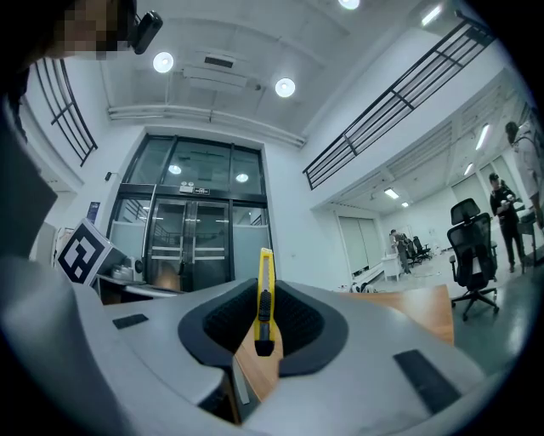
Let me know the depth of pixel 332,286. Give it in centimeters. 299.3 cm.
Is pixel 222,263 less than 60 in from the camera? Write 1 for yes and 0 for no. 0
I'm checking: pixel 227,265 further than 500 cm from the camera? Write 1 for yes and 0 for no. 0
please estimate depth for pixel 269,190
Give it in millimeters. 3302 mm.
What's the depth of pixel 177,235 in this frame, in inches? 86.5 in.
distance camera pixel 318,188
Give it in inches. 132.2 in.
